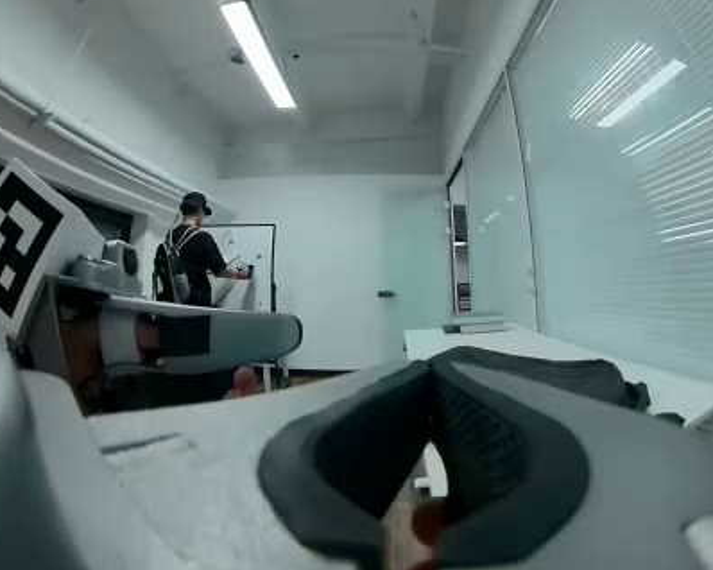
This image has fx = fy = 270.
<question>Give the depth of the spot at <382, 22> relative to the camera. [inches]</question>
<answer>73.2</answer>
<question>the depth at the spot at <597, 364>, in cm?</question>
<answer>43.2</answer>
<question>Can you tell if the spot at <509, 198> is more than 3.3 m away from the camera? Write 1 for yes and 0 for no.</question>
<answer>0</answer>
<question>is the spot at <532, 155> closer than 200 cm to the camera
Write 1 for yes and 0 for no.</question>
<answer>1</answer>
